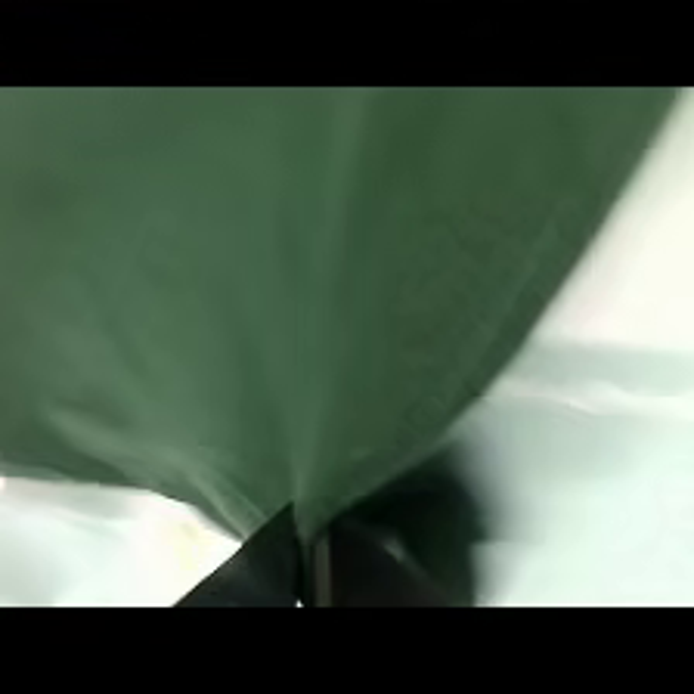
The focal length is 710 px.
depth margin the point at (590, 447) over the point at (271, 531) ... 10.3 centimetres
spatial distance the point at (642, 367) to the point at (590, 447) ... 3.8 centimetres
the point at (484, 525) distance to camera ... 31.2 centimetres
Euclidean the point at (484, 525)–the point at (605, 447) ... 6.6 centimetres
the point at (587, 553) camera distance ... 28.7 centimetres
